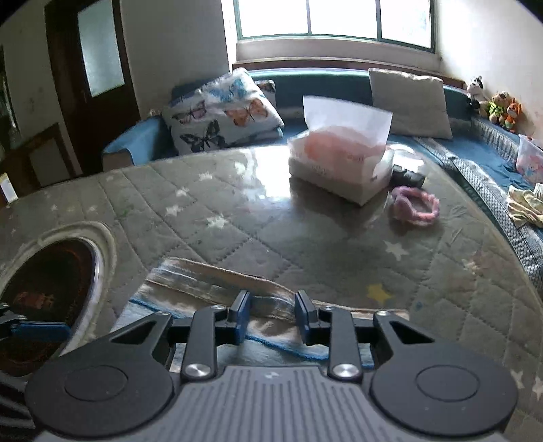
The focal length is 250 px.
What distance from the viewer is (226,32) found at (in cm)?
134.8

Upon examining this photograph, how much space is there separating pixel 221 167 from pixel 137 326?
35.1 centimetres

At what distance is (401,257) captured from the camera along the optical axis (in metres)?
0.222

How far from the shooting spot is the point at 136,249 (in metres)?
0.262

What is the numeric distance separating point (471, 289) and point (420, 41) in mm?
2905

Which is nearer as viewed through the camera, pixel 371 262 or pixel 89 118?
pixel 371 262

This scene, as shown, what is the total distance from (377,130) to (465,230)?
163 millimetres

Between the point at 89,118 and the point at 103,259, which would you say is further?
the point at 89,118

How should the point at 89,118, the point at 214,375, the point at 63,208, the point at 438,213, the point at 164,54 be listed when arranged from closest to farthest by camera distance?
the point at 214,375 < the point at 438,213 < the point at 63,208 < the point at 164,54 < the point at 89,118

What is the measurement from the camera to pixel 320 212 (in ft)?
0.933

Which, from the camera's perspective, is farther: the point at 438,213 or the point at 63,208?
the point at 63,208

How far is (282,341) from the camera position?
0.127m

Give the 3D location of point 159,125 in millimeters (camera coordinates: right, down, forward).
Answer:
(-679, -658, 1327)

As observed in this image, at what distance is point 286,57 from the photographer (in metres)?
1.840

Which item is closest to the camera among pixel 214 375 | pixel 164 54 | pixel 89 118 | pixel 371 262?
pixel 214 375

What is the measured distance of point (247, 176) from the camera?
365 millimetres

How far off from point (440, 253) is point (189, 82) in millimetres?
1899

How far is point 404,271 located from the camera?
8.23 inches

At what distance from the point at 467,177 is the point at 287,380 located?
1423mm

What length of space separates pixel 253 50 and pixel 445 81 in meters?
1.806

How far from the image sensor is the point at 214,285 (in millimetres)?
179

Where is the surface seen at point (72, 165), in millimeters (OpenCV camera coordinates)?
(-1991, -692, 1867)

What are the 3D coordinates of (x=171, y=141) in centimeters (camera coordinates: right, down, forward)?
(-63.5, -59.0, 145.0)
